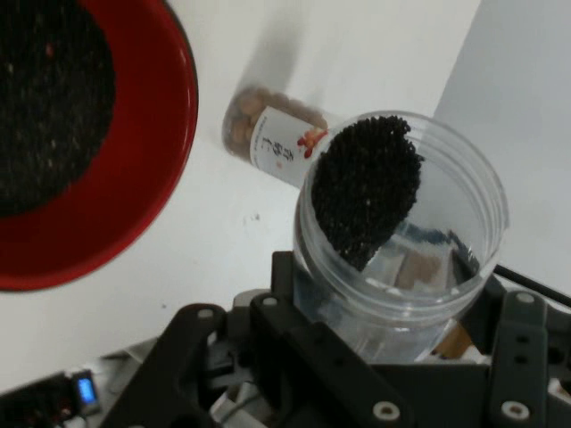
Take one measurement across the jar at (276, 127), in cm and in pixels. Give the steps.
Physical size ≈ 5.9 cm
Edges: (257, 167), (290, 99)
Size in the image = √((290 - 257)² + (167 - 99)²) = 76 px
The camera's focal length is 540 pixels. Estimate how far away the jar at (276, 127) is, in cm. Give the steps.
Depth = focal length · physical size / size in the image = 540 · 5.9 / 76 = 41.9 cm
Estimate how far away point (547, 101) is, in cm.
96.1
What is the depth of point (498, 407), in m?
0.096
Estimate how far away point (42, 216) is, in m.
0.297
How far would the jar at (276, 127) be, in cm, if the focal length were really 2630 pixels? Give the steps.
Depth = focal length · physical size / size in the image = 2630 · 5.9 / 76 = 204.2 cm
